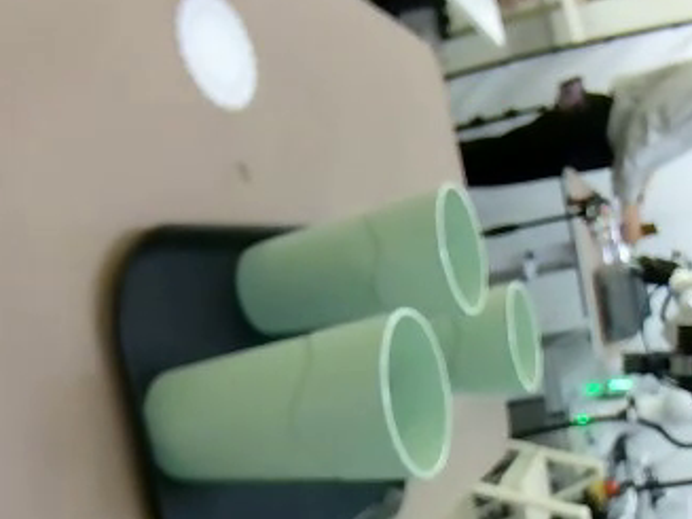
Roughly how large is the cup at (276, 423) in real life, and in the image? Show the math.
Real size ≈ 17.0 cm
Edge pixels: (154, 451), (447, 386)
Size in the image = √((447 − 154)² + (451 − 386)²) = 300 px
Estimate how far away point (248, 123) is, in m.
0.581
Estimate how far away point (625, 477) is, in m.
2.677
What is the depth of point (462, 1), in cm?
127.7
